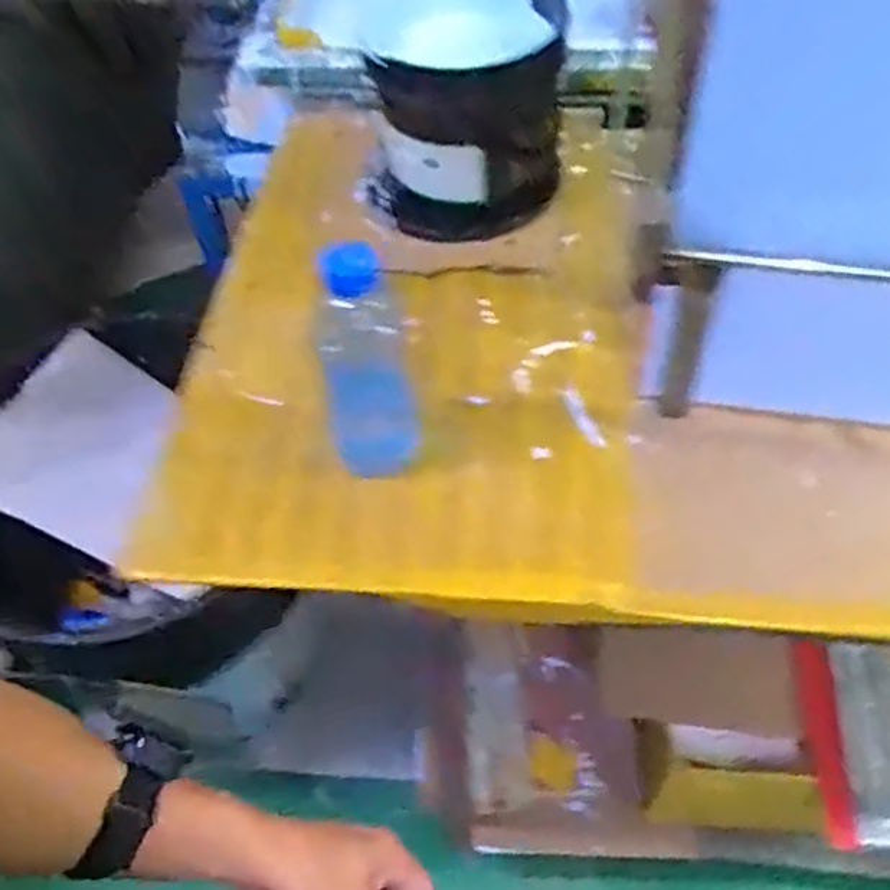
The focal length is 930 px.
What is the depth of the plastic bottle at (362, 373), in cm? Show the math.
Opposite edges: (344, 241), (383, 476)
Actual size ~ 19.3 cm
Size in the image = sqrt((383 - 344)**2 + (476 - 241)**2) = 238 px
Depth = focal length * actual size / size in the image = 930 * 19.3 / 238 = 75.4 cm
